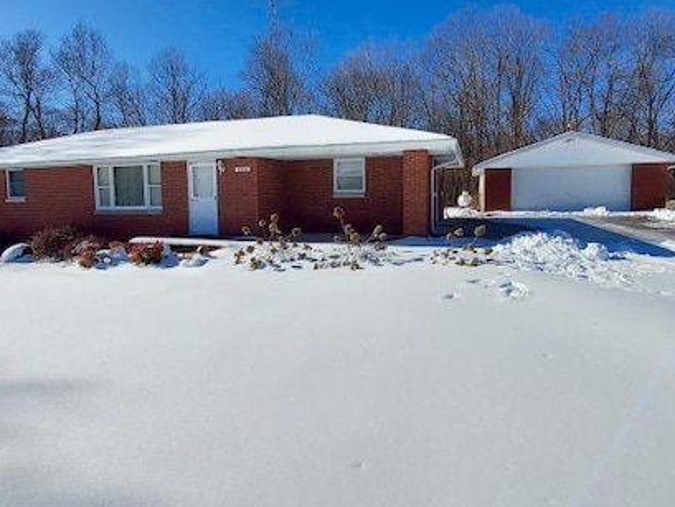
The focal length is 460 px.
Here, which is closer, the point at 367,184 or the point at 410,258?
the point at 410,258

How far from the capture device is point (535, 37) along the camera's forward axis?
33.5 m

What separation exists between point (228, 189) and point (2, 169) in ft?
25.8

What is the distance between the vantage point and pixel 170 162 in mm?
12816

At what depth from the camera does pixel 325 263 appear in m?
8.82

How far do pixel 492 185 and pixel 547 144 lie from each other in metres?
3.37

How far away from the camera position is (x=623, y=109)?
3442cm

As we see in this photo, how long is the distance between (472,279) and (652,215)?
1685cm

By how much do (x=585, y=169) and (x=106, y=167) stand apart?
22684 millimetres

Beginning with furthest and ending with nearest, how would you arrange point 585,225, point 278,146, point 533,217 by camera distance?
point 533,217, point 585,225, point 278,146

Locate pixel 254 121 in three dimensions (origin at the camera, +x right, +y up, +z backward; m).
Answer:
(-3.10, 4.94, -16.81)

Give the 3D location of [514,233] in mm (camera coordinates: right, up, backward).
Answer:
(5009, 596, -13599)

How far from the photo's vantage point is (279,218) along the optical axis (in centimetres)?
1331

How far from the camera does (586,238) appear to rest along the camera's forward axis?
1304 cm

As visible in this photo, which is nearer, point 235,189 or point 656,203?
point 235,189

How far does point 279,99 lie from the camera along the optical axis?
29.8m

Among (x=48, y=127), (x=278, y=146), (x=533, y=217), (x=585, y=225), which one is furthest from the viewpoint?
(x=48, y=127)

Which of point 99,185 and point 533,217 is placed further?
point 533,217

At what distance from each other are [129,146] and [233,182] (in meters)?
4.13

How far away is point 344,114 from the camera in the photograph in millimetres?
32372

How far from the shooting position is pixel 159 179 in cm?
1319

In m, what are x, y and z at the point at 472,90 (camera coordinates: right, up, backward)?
(9.75, 11.88, -33.48)

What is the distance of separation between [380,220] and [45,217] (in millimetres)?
10349
